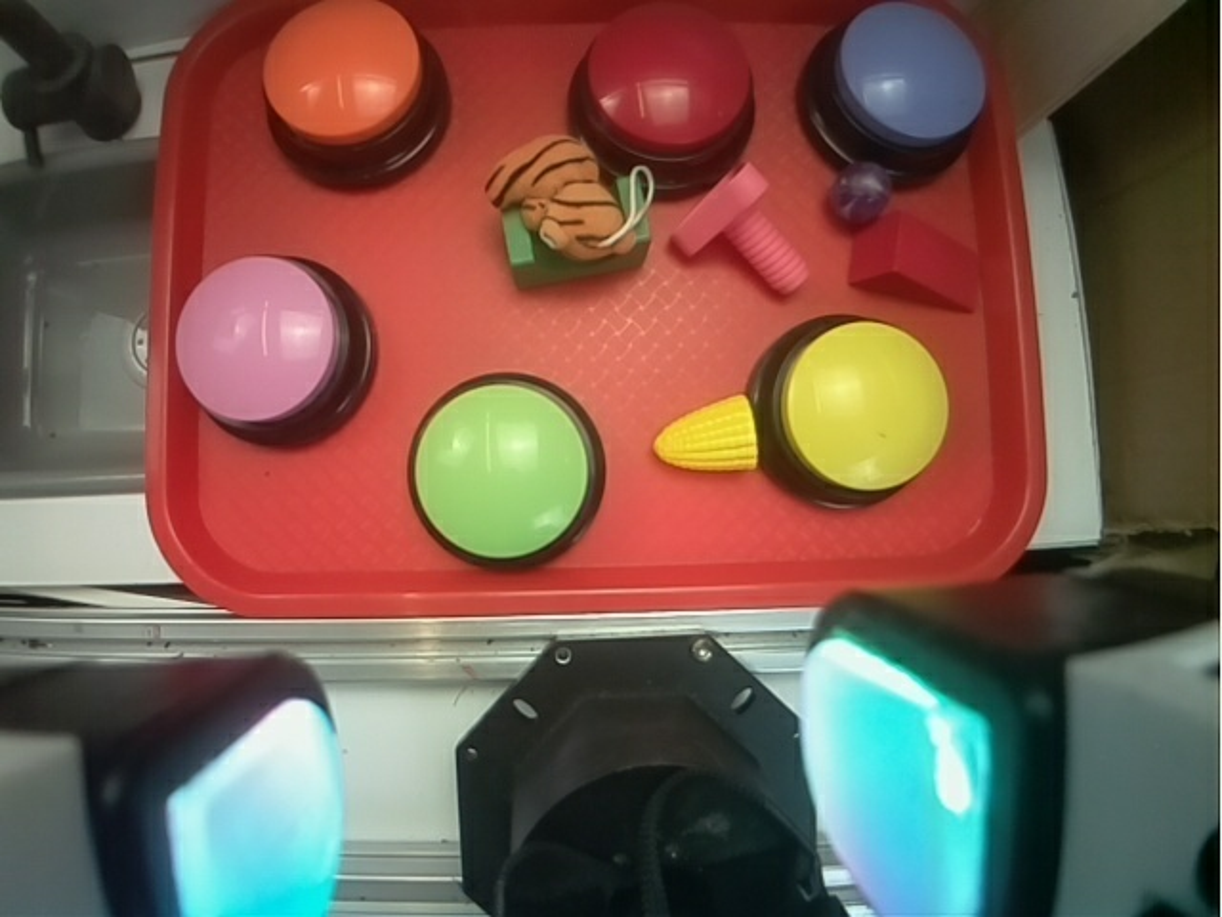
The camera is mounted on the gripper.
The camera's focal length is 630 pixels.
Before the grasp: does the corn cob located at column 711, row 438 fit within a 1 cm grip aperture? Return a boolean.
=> false
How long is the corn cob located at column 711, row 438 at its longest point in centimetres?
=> 4.0
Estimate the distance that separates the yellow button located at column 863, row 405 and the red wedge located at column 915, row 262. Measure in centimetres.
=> 8.1
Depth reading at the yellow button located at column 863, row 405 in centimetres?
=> 25.7
